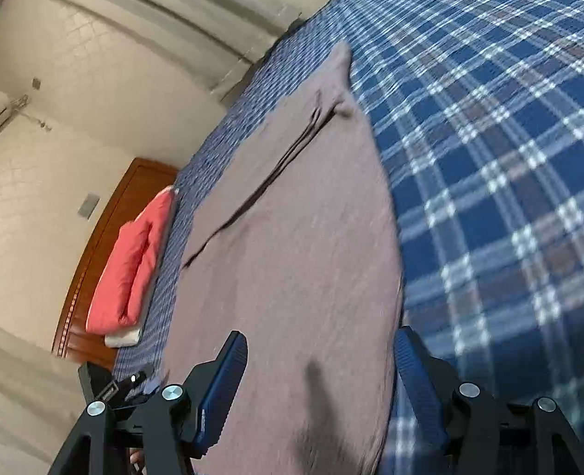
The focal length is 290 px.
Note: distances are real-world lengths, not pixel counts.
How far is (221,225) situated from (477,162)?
356mm

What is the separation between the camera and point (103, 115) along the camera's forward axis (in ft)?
4.613

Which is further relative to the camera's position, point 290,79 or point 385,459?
point 290,79

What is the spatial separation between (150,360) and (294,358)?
0.606m

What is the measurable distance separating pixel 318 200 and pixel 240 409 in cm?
17.2

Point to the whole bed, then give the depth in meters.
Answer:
[549, 185], 0.079 meters

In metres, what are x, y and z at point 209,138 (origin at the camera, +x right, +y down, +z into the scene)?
(-0.461, -0.548, 1.465)

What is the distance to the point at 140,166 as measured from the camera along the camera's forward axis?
1648mm

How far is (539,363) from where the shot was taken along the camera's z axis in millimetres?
60

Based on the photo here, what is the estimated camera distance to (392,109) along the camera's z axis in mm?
196

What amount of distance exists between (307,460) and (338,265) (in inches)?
4.44

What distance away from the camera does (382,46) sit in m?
0.266

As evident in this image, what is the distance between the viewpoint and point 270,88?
66.5 cm

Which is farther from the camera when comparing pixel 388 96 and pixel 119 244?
pixel 119 244

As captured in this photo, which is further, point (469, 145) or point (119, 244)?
point (119, 244)

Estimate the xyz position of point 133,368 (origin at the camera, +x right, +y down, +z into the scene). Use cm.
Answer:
(-55.5, 42.7, 79.1)

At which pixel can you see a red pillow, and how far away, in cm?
(133,259), 94.1 cm

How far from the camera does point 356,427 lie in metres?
0.103

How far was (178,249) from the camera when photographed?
0.758m
